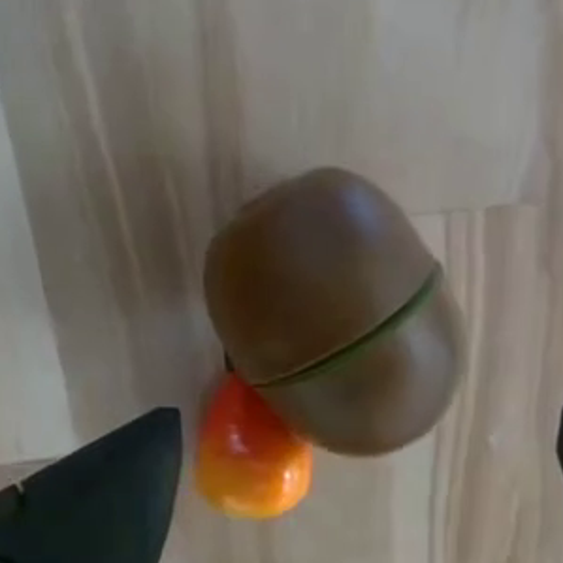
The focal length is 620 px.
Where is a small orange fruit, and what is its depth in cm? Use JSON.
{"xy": [253, 450], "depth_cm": 14.8}
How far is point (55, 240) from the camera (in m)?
0.151
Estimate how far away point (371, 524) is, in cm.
19.7
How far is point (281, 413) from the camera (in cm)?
13.6
